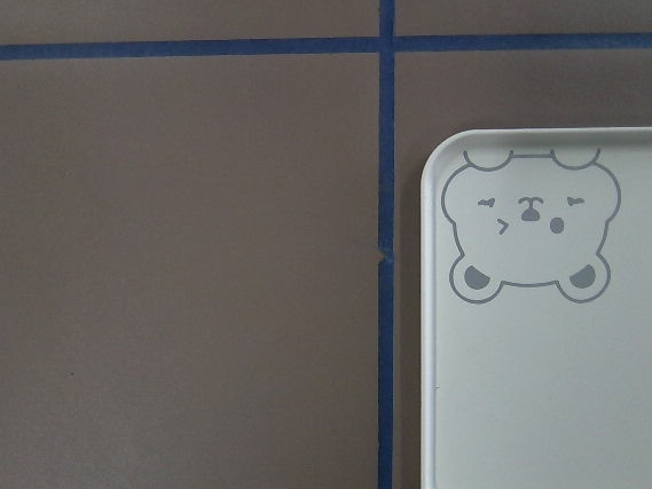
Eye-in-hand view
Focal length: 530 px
> Range to the spot at (389,276)? Tell me briefly.
354 mm or so.
> Range to the spot at (353,230)? Tell me briefly.
354 mm or so.
> Range to the spot at (265,309)? Tell me briefly.
358 mm or so.
> Range to the spot at (389,227)? Tell me briefly.
353 mm or so.
> Range to the spot at (95,220)? Tell me briefly.
358 mm or so.
> Range to the spot at (210,439)? Tell me briefly.
362 mm or so.
> Find the distance between the spot at (210,439) and the spot at (95,220). Tell me briefly.
Roughly 169 mm in a straight line.
> depth from camera for the spot at (170,328)
Tell me briefly.
Somewhere near 360 mm.
